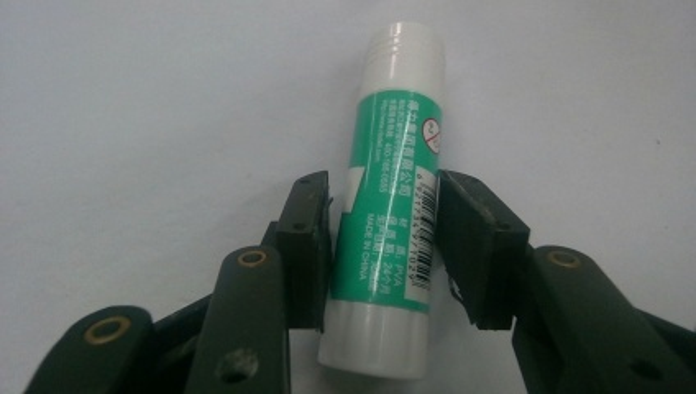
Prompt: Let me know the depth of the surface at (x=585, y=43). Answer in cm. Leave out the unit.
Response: 13.5

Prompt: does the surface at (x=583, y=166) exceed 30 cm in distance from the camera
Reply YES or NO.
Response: NO

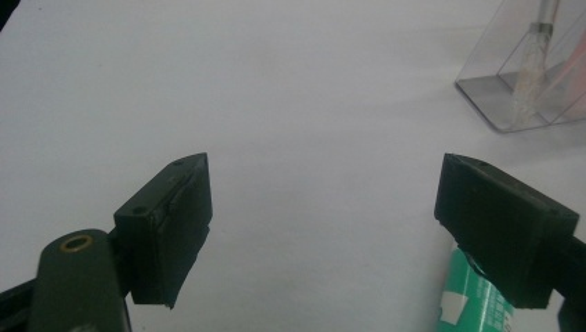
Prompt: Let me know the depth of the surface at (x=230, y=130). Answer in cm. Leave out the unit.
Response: 19.4

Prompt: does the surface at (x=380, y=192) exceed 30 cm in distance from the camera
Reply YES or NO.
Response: NO

